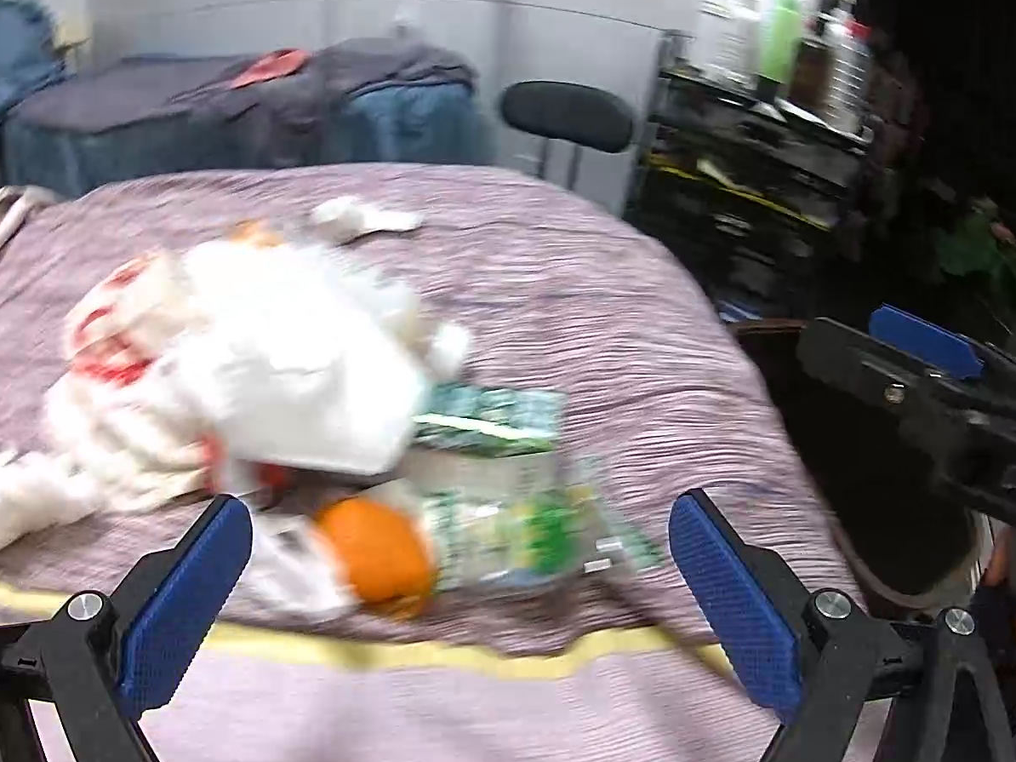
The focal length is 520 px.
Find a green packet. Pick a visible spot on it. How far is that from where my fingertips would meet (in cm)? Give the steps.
Where the fingertips would meet: at (461, 486), depth ≈ 13.1 cm
Green packet: at (462, 417), depth ≈ 23.2 cm
Ahead = object depth − fingertip depth = 23.2 − 13.1 = 10.1 cm
Right of the fingertips ≈ 0.0 cm
Down from the fingertips ≈ -0.5 cm
Total distance = √(ahead² + right² + down²) = √(10.1² + 0.0² + (-0.5)²) = 10.1 cm
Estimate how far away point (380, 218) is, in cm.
37.7
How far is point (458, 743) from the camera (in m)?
0.12
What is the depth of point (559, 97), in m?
1.00
